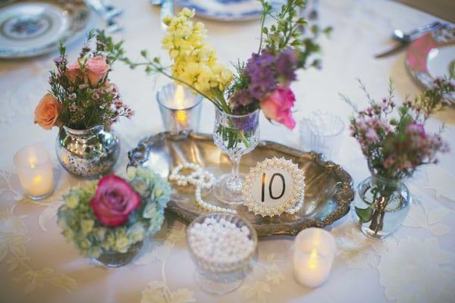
the pink flower arrangement seen at (x=83, y=90) distance to camera (centimetres):
106
true distance the pink flower arrangement seen at (x=83, y=90) to the floral bouquet in vase seen at (x=395, y=154) (centimetres):
46
the floral bouquet in vase seen at (x=395, y=154) camera depth (centimetres):
94
